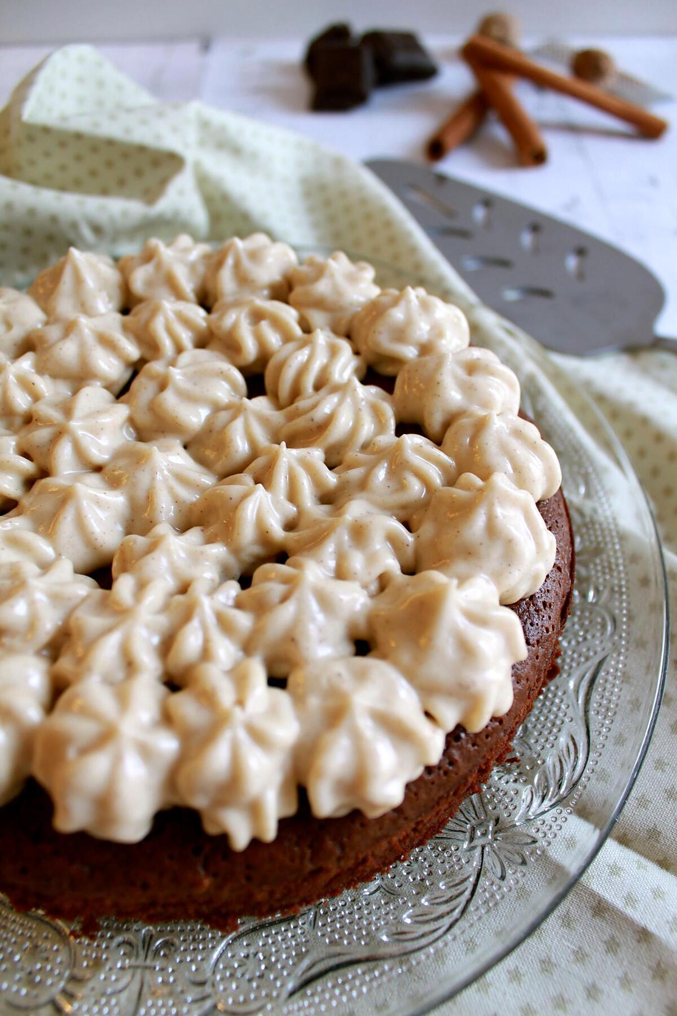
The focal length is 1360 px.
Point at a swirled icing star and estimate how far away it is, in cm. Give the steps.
Pixel: (234, 751)
Edge pixels: (222, 671), (245, 846)
Size in the image = √((245 − 222)² + (846 − 671)²) = 177 px
True size ≈ 3.5 cm
Depth = focal length × true size ÷ size in the image = 1360 × 3.5 ÷ 177 = 26.9 cm
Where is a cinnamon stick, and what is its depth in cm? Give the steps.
Pixel: (561, 84)
Edge pixels: (465, 44), (666, 127)
Size in the image = √((666 − 465)² + (127 − 44)²) = 217 px
True size ≈ 8.4 cm
Depth = focal length × true size ÷ size in the image = 1360 × 8.4 ÷ 217 = 52.6 cm
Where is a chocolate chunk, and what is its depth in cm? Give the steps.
Pixel: (398, 57)
Edge pixels: (361, 38), (434, 75)
Size in the image = √((434 − 361)² + (75 − 38)²) = 82 px
True size ≈ 3.2 cm
Depth = focal length × true size ÷ size in the image = 1360 × 3.2 ÷ 82 = 53.1 cm
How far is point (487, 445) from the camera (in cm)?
31.2
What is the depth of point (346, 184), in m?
0.443
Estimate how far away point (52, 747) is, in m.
0.270
